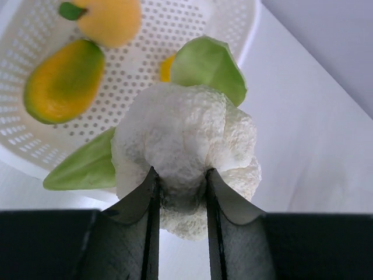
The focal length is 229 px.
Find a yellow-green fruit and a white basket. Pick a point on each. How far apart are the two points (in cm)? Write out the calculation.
Yellow-green fruit: pixel (61, 82), depth ≈ 24.1 cm
White basket: pixel (175, 35), depth ≈ 35.9 cm
Offset in the image plane ≈ 15.4 cm
Depth offset = 35.9 - 24.1 = 11.8 cm
Straight-line distance = √(offset in the image plane² + depth offset²) = √(15.4² + 11.8²) = 19.4 cm
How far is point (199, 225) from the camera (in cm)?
14.1
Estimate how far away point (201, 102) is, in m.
0.128
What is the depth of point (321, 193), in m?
0.521
